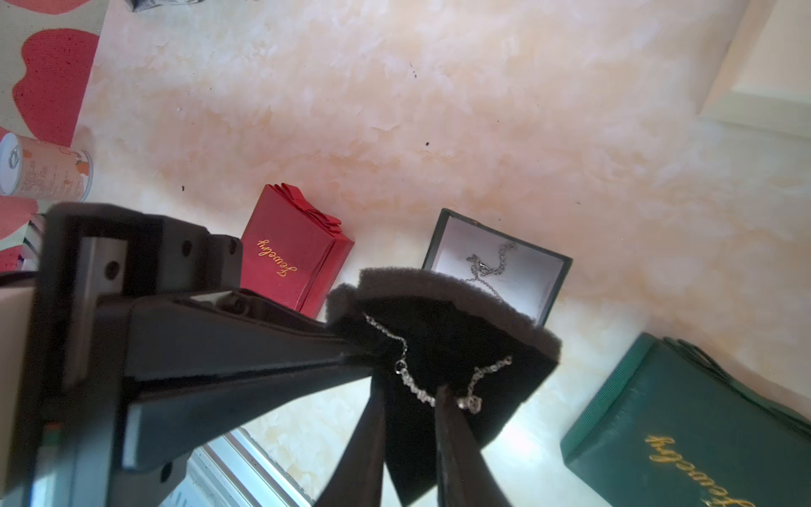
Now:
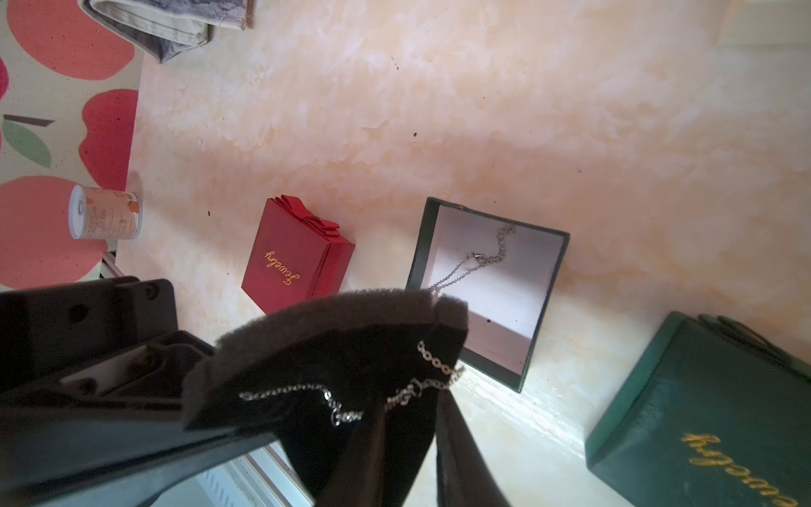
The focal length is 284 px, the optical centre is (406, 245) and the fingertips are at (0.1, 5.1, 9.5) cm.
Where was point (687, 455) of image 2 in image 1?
[648, 453]
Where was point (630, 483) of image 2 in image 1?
[600, 477]
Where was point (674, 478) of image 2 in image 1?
[636, 471]
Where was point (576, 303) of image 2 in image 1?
[564, 319]
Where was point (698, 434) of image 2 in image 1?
[658, 436]
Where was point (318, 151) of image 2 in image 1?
[321, 142]
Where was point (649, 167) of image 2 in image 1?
[636, 209]
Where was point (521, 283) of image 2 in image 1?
[518, 297]
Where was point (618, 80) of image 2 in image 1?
[617, 129]
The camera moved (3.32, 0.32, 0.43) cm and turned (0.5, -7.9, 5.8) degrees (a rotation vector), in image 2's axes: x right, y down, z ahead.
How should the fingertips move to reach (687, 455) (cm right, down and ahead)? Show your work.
Same point in image 1: (648, 453)
Lens distortion: small
With the camera's turn undone = (648, 453) rotated by (-0.5, 7.9, -5.8) degrees = (752, 457)
Shift in x = 752 - 687 = 65 px
Pixels from centre = 752 - 406 = 346 px
Depth = (focal length × move right - pixels from centre × move ahead) / shift = (284 × 3.32 - 346 × 0.43) / 65 = (942.88 - 148.78) / 65 = 794.1 / 65 = 12.2 cm
Right of the camera ≈ 12.0 cm
Down from the camera ≈ 8.5 cm
Offset = (right, down, depth) - fingertips = (12.0, 8.5, 12.2) - (0.1, 5.1, 9.5) = (11.9, 3.4, 2.7) cm
Between the fingers? no
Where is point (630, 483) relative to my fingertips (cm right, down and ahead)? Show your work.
Same point in image 1: (600, 477)
Lens distortion: small
With the camera's turn undone = (600, 477) rotated by (-0.5, 7.9, -5.8) degrees = (693, 484)
Shift in x = 693 - 630 = 63 px
Pixels from centre = 693 - 406 = 287 px
Depth = (focal length × move right - pixels from centre × move ahead) / shift = (284 × 3.32 - 287 × 0.43) / 63 = (942.88 - 123.41) / 63 = 819.47 / 63 = 13.0 cm
Right of the camera ≈ 10.3 cm
Down from the camera ≈ 10.2 cm
Offset = (right, down, depth) - fingertips = (10.3, 10.2, 13.0) - (0.1, 5.1, 9.5) = (10.2, 5.1, 3.5) cm
Between the fingers? no
